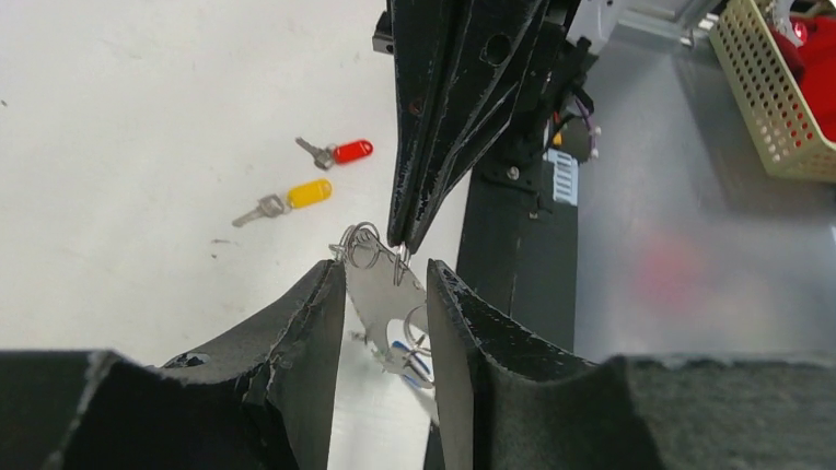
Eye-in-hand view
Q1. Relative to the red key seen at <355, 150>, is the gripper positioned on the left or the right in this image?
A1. Right

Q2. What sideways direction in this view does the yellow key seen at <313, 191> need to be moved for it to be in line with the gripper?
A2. Right

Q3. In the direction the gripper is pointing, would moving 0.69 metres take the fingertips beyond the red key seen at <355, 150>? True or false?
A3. True

